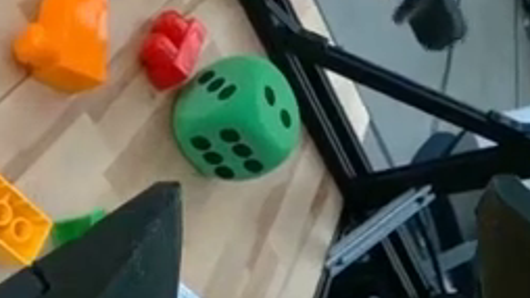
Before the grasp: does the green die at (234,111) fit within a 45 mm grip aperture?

No.

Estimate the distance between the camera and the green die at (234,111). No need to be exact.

525 mm.

